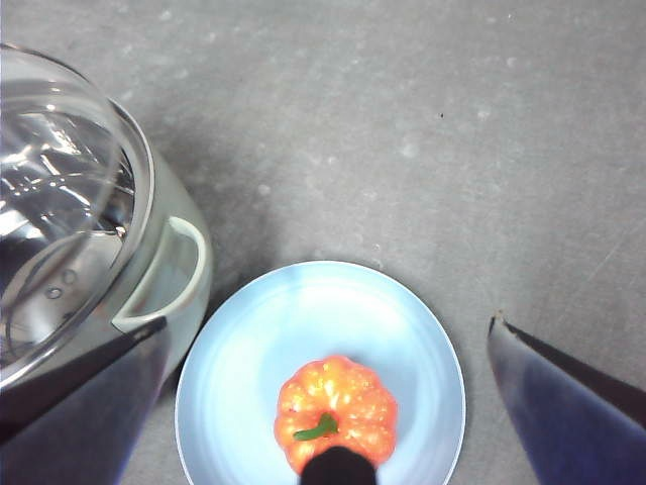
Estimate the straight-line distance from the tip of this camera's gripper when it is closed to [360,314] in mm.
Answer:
228

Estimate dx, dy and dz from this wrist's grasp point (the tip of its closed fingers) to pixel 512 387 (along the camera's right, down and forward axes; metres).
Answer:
(0.046, 0.011, -0.018)

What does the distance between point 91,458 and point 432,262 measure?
319 millimetres

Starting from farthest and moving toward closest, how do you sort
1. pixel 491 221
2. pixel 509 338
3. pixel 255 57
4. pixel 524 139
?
pixel 255 57 → pixel 524 139 → pixel 491 221 → pixel 509 338

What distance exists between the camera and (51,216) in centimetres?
37.9

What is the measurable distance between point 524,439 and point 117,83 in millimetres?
545

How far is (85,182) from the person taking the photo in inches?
14.27

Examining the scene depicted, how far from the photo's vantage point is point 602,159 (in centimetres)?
41.8

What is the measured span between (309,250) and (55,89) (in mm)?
219

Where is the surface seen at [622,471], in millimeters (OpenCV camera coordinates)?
(52, 41, 80)

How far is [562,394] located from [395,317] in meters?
0.258

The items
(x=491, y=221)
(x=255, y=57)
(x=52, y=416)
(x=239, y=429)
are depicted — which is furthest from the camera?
(x=255, y=57)

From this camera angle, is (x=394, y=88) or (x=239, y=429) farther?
(x=394, y=88)

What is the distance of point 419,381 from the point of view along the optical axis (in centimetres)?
33.2

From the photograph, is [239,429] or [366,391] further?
[239,429]

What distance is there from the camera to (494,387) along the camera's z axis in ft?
1.085

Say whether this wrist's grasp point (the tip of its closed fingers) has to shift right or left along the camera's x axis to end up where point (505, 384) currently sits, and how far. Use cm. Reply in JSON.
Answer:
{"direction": "right", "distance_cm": 4.5}

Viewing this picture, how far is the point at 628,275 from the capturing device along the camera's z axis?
1.189ft

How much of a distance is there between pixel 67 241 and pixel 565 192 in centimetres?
44.1

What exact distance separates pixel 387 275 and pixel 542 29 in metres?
0.350

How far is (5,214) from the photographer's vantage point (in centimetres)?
35.9

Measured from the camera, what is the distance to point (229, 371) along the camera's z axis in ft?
1.128

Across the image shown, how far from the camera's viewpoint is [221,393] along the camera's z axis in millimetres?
337

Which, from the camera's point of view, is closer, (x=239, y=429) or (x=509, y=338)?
(x=509, y=338)

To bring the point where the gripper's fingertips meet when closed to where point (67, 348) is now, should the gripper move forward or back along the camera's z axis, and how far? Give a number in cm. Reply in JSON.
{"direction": "forward", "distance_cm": 9.6}

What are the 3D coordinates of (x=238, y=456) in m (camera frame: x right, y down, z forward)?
(-0.064, 0.150, 0.318)

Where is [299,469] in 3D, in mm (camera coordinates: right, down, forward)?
(-18, 132, 265)
